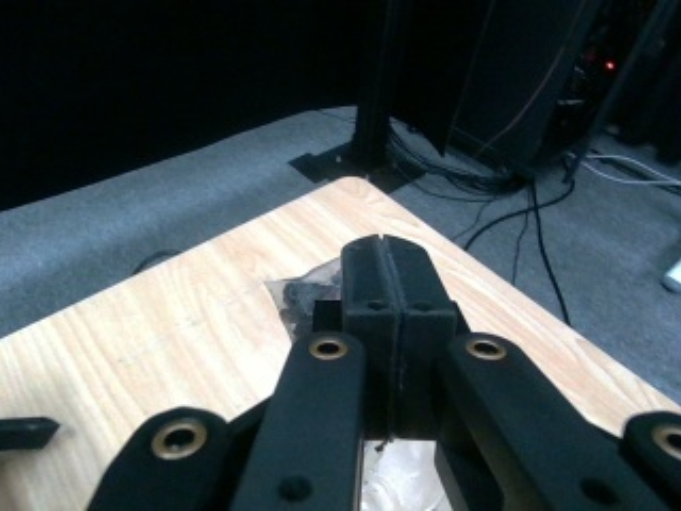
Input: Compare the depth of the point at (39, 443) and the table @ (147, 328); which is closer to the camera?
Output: the point at (39, 443)
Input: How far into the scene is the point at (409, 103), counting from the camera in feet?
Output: 5.6 ft
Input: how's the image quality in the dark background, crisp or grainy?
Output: dim and grainy
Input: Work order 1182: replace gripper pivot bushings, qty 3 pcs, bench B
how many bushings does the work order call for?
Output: 3 pcs
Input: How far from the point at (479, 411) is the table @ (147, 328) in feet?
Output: 1.3 ft
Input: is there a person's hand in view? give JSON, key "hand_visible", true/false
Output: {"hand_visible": false}
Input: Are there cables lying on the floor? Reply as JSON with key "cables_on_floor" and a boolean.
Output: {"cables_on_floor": true}
